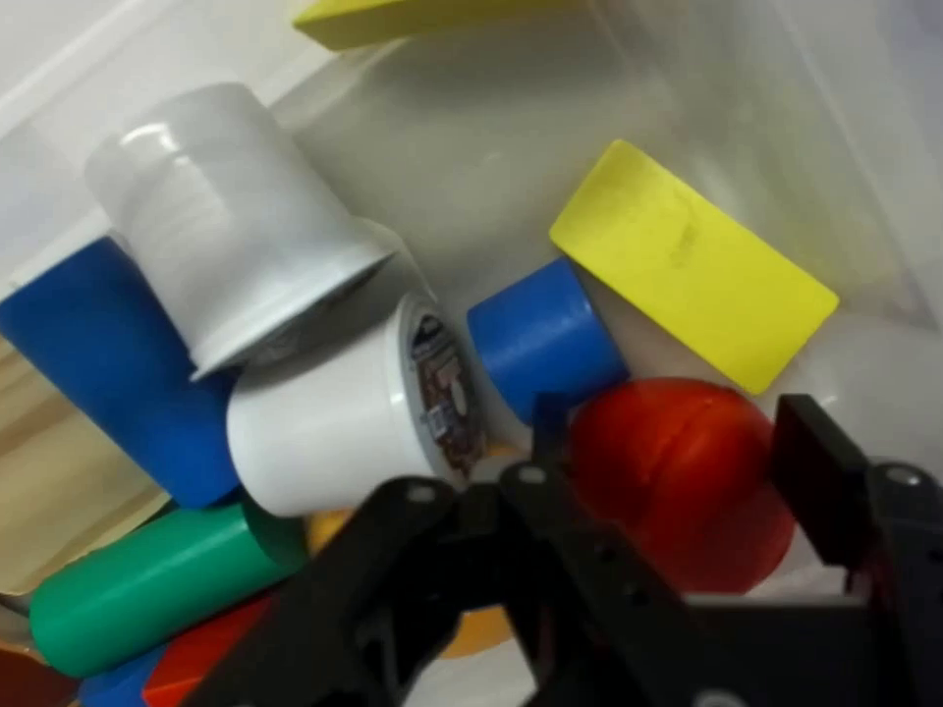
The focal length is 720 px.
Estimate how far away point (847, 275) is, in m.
0.19
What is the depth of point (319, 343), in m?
0.15
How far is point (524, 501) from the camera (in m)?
0.12
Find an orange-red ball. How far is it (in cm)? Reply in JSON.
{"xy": [680, 497], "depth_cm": 15.7}
